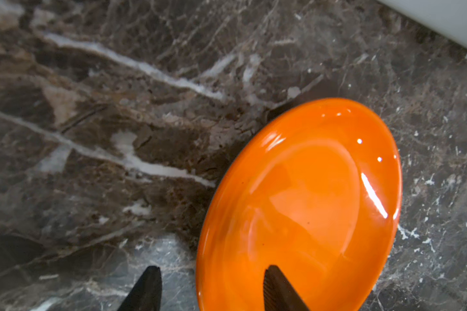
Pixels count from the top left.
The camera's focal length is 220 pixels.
The remaining forward travel before the fingers are even with the orange-edged plate @ (303, 211) is 2 in.
To bring the tool in line with the orange-edged plate @ (303, 211), nudge it right.
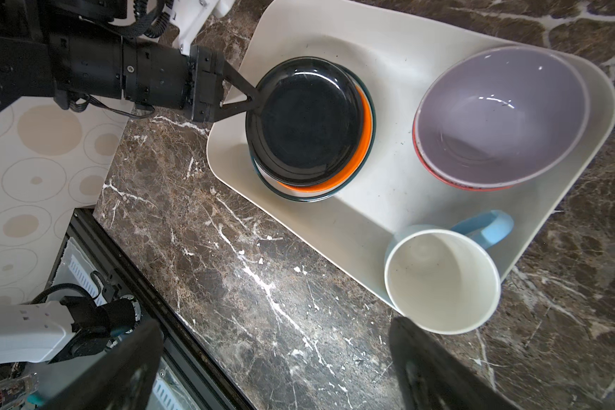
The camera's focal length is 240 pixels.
The remaining forward travel before the fingers are even with the light blue mug @ (442, 276) is 6 in.
To bring the tool in line with the light blue mug @ (442, 276), nudge it right.
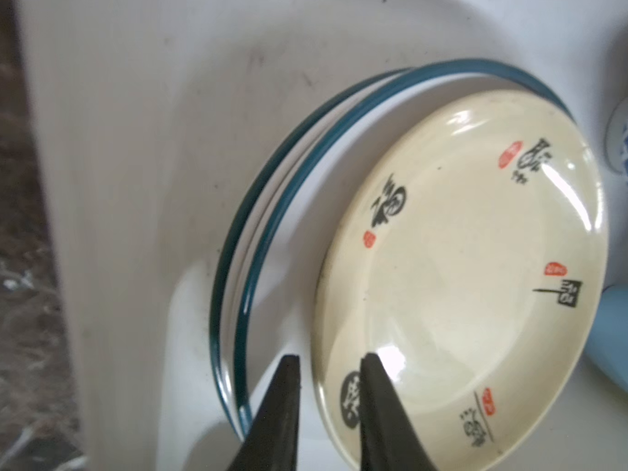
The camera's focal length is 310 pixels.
The remaining forward travel before the fingers are even with the pale cream plate @ (459, 284) is 2 in.
To bring the tool in line with the pale cream plate @ (459, 284), nudge it right.
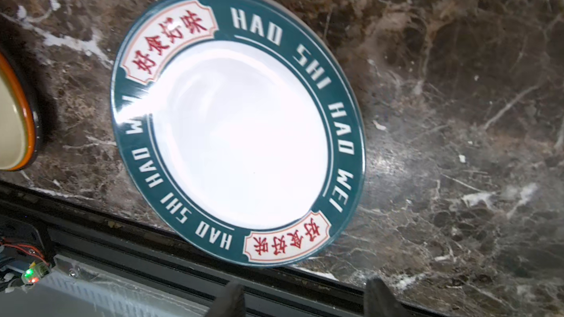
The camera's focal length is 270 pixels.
The remaining forward travel before the fingers are even with the green-rimmed white plate @ (238, 131) is 4 in.
To bring the tool in line with the green-rimmed white plate @ (238, 131), nudge it left.
